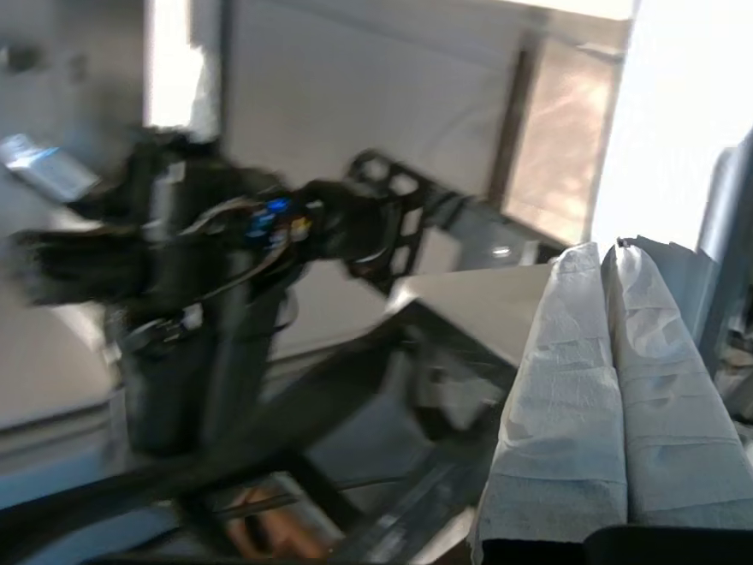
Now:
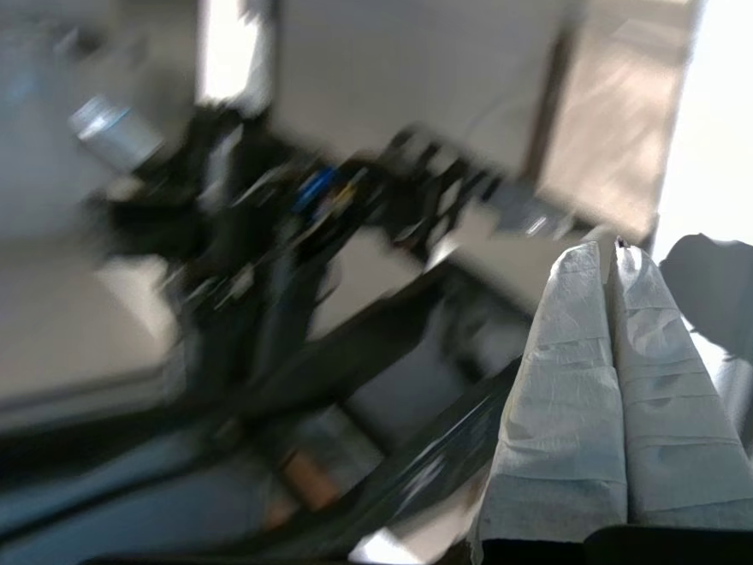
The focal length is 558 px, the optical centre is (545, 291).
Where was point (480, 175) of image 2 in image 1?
[446, 195]
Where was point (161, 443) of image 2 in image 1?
[90, 531]
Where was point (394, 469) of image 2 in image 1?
[352, 544]
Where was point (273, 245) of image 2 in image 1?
[224, 281]
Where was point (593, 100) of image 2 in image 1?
[558, 111]
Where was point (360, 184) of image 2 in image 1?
[316, 215]
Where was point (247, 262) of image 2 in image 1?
[196, 300]
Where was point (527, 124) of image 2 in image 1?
[490, 138]
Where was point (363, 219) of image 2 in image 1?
[321, 247]
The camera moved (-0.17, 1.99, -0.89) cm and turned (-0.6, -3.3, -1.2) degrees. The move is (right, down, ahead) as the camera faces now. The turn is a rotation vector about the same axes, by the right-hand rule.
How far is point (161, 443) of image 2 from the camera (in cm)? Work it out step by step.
In image 1: (90, 531)
Lens distortion: small
Corrected for the turn = (90, 531) rotated by (0.6, 3.3, 1.2) degrees = (138, 505)
Parallax in y = 505 − 443 = 62 px
Pixels from centre = 505 − 291 = 214 px
Depth = (focal length × move down − pixels from centre × move ahead) / parallax = (558 × 1.99 − 214 × (-0.89)) / 62 = (1110.42 − (-190.46)) / 62 = 1300.88 / 62 = 21.0 cm
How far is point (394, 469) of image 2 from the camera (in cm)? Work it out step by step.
In image 1: (352, 544)
Lens distortion: small
Corrected for the turn = (352, 544) rotated by (0.6, 3.3, 1.2) degrees = (383, 529)
Parallax in y = 529 − 469 = 60 px
Pixels from centre = 529 − 291 = 238 px
Depth = (focal length × move down − pixels from centre × move ahead) / parallax = (558 × 1.99 − 238 × (-0.89)) / 60 = (1110.42 − (-211.82)) / 60 = 1322.24 / 60 = 22.0 cm
